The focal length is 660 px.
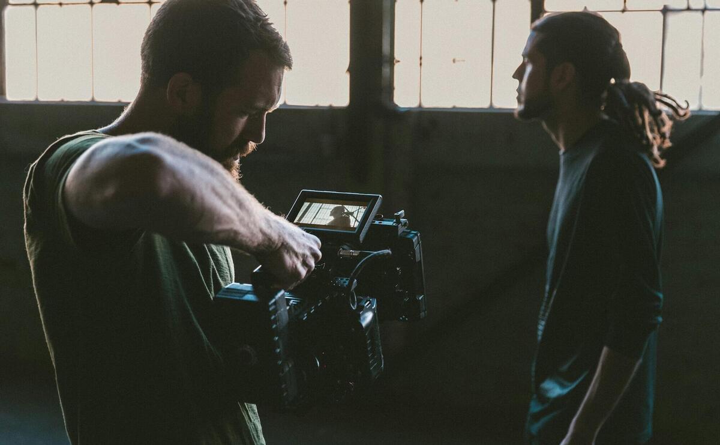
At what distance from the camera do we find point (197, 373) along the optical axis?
1.03 metres

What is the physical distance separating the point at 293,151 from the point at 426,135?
723 mm

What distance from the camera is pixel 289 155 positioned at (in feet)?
11.6

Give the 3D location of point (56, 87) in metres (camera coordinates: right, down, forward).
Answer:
(-1.83, -0.81, 3.95)

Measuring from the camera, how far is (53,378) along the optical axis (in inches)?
153

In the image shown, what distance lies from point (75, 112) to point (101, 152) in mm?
3415

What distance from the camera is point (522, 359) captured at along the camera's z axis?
10.9 ft

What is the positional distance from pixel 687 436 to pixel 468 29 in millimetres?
2266

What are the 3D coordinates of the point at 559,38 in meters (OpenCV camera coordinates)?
(0.54, -0.50, 1.77)

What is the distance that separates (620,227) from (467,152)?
6.47 ft

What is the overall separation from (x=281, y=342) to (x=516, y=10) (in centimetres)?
275

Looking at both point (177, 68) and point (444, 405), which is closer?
point (177, 68)

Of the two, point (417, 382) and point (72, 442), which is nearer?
point (72, 442)

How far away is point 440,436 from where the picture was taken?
10.6 ft

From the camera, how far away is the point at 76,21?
3.89 m

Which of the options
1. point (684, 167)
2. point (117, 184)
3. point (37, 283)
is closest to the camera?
point (117, 184)

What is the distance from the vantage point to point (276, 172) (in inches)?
141

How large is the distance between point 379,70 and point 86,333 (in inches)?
104

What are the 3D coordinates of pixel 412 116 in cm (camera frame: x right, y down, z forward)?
(27, -54, 337)

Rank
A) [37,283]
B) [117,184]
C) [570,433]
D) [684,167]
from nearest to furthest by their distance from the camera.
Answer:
[117,184], [37,283], [570,433], [684,167]

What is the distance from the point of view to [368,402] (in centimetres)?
355

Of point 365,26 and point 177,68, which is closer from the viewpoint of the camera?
point 177,68

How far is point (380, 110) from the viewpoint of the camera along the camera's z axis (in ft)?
11.1
